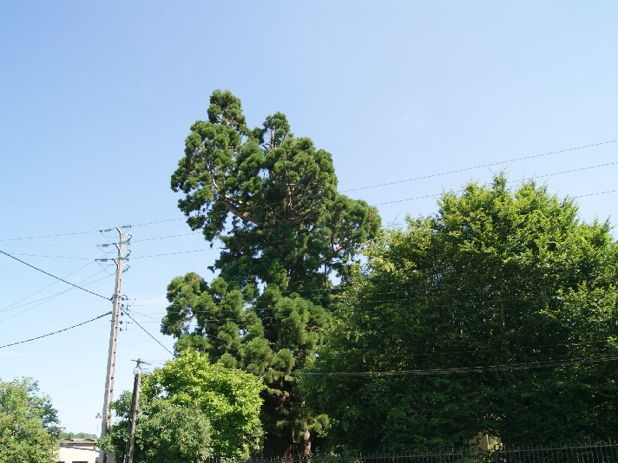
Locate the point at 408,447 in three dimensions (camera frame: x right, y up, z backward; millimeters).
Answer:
(4062, -8856, -22728)

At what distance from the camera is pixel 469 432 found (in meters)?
22.7

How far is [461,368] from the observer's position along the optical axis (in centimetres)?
2375

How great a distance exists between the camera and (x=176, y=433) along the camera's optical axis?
2284cm

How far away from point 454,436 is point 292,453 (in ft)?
41.8

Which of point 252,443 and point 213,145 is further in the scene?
point 213,145

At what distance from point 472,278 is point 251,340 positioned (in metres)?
13.0

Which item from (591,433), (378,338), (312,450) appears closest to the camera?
(591,433)

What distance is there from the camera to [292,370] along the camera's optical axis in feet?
102

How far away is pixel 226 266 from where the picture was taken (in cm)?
3542

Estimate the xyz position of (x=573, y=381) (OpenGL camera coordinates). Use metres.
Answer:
(10.22, -5.79, -21.55)

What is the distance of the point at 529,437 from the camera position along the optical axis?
2198cm

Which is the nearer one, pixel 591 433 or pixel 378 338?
pixel 591 433

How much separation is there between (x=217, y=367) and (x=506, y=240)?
15.5 metres

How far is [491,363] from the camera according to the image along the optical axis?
24.2m

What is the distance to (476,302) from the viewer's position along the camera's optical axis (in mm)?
24400

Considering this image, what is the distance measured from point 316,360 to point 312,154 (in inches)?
563

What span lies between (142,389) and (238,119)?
22263 mm

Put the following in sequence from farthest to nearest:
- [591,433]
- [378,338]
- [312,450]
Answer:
[312,450] → [378,338] → [591,433]

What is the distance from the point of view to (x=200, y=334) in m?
32.2

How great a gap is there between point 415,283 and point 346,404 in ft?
21.1

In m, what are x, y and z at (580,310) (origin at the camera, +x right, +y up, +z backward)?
(10.55, -3.09, -21.68)
